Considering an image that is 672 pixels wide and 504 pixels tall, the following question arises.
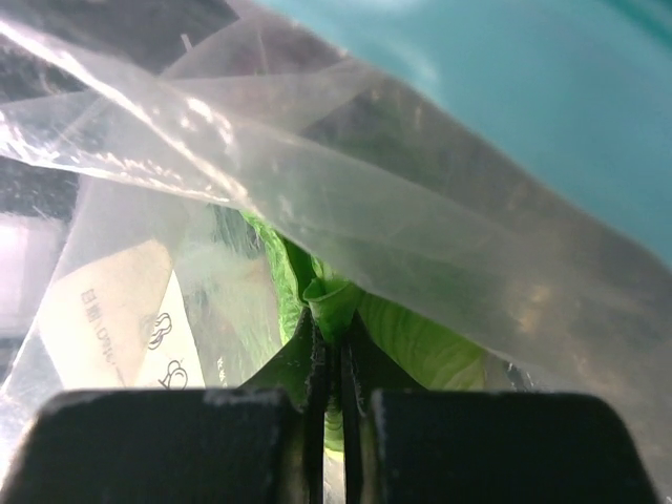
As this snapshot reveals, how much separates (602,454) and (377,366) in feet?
0.194

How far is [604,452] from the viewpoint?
1.22 inches

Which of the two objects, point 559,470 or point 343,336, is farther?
point 343,336

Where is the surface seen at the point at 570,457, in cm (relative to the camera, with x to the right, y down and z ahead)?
(1.7, 1.5, 3.1)

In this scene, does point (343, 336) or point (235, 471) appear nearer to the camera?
point (235, 471)

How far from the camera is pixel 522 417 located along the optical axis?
0.107ft

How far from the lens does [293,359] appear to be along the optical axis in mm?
92

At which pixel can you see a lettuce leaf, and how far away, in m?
[420, 352], 0.140 m

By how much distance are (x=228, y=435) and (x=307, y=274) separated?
9.8cm

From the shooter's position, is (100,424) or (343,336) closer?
(100,424)

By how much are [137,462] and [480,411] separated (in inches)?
1.06

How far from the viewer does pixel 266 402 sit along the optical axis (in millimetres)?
36

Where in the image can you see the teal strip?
[525,95]

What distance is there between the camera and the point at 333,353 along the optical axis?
0.340 ft

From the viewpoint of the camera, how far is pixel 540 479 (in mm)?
30

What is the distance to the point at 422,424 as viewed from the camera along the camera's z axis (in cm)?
3.2

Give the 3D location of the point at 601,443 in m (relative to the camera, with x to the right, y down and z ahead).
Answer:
(0.020, 0.014, 0.031)

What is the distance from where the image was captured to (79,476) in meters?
0.030
